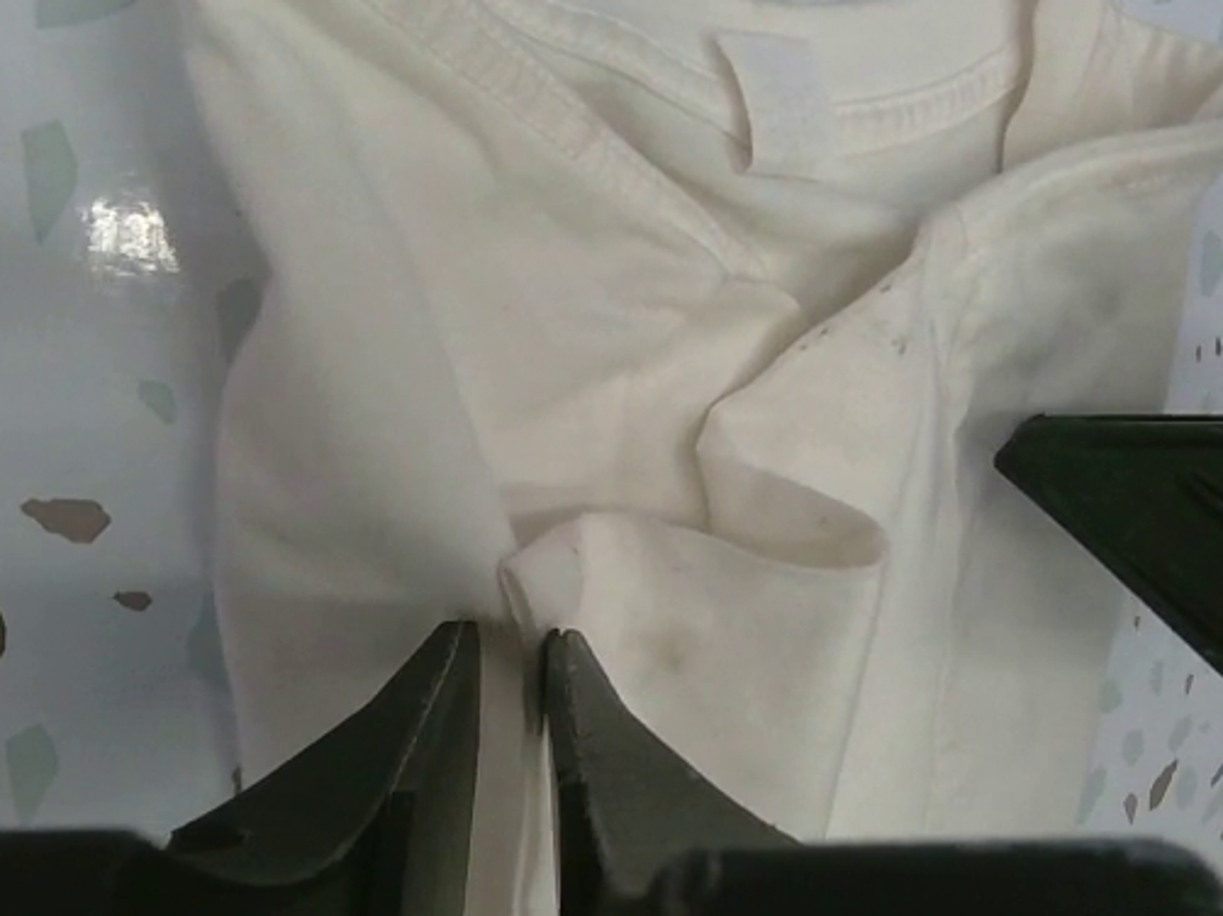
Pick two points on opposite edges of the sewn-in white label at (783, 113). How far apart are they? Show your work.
True size ≈ 2.6 cm
Endpoints: (765, 34), (798, 174)
Apparent size = √((798 - 765)² + (174 - 34)²) = 144 px
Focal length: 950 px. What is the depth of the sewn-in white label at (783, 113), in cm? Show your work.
Depth = focal length × true size / apparent size = 950 × 2.6 / 144 = 17.2 cm
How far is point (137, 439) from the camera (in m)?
0.138
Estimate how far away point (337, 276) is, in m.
0.132
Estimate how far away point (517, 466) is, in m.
0.156
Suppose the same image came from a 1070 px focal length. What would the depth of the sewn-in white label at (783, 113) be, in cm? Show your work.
Depth = focal length × true size / apparent size = 1070 × 2.6 / 144 = 19.3 cm
